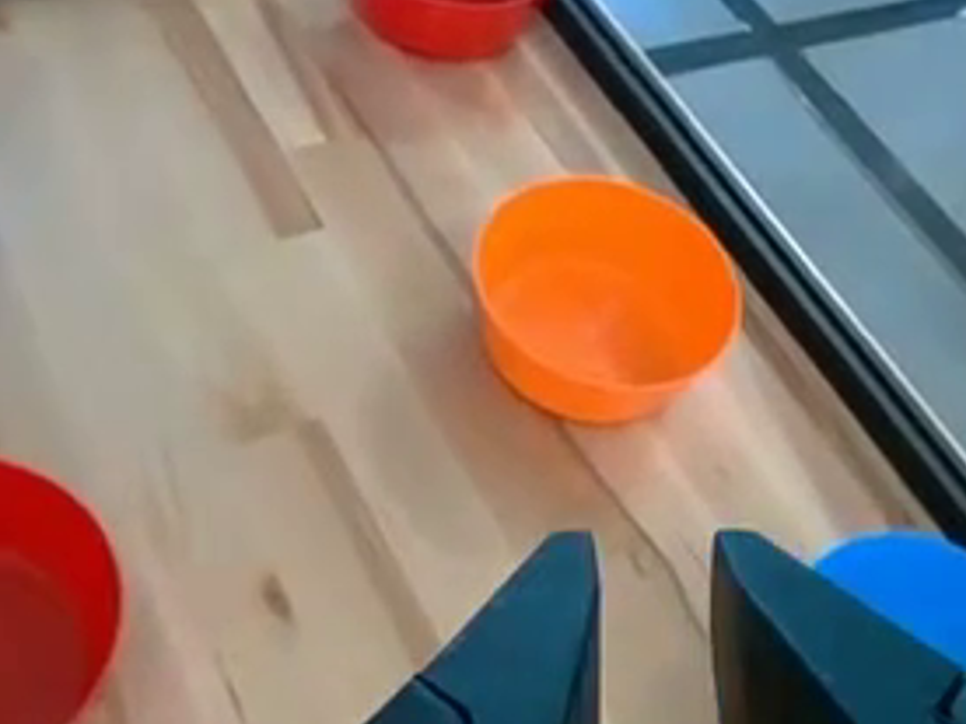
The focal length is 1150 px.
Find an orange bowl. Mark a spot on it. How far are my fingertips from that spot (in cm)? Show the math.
Where the fingertips would meet: at (685, 594), depth ~ 10.9 cm
Orange bowl: at (603, 278), depth ~ 54.6 cm
Ahead = object depth - fingertip depth = 54.6 - 10.9 = 43.7 cm
Right of the fingertips ~ 0.4 cm
Down from the fingertips ~ -7.6 cm
Straight-line distance = sqrt(ahead**2 + right**2 + down**2) = sqrt(43.7**2 + 0.4**2 + (-7.6)**2) = 44.4 cm
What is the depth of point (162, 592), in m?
0.420
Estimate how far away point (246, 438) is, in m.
0.464
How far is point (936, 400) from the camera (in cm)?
174.1
